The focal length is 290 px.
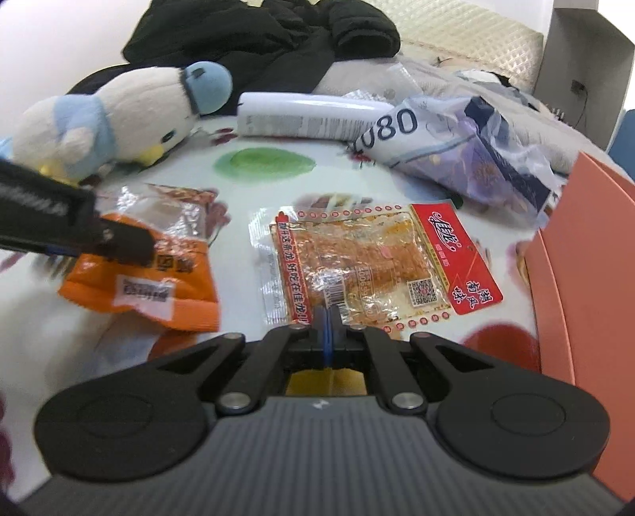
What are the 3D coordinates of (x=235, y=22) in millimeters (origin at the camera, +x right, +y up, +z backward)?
(-151, 396, -398)

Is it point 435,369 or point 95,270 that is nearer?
point 435,369

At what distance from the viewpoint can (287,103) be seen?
1.127ft

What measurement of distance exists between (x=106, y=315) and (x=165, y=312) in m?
0.056

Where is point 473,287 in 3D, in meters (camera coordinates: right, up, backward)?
(0.119, -0.033, -0.208)

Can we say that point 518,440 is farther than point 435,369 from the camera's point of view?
No

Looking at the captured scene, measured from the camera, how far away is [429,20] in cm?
122.4

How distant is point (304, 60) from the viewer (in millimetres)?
458

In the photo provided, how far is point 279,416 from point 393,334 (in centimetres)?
13.4

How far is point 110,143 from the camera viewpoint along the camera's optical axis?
22.7 centimetres

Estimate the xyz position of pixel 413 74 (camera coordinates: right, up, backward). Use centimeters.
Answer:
(17.9, 33.0, -48.3)

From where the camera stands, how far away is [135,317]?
0.155 m

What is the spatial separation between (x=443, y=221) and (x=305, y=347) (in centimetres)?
20.4

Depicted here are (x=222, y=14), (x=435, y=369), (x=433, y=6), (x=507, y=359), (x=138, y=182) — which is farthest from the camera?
(x=433, y=6)

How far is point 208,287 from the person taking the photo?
16.4 cm

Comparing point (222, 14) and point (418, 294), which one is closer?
point (418, 294)

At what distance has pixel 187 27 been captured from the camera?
38.3 cm

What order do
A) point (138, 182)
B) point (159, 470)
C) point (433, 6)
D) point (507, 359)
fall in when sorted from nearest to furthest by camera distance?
point (159, 470) < point (507, 359) < point (138, 182) < point (433, 6)

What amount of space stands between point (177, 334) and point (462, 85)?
67.5 centimetres

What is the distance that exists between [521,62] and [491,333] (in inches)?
74.83

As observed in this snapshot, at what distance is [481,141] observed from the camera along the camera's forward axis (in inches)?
10.35

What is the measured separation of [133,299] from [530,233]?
375 mm

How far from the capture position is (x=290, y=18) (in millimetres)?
503
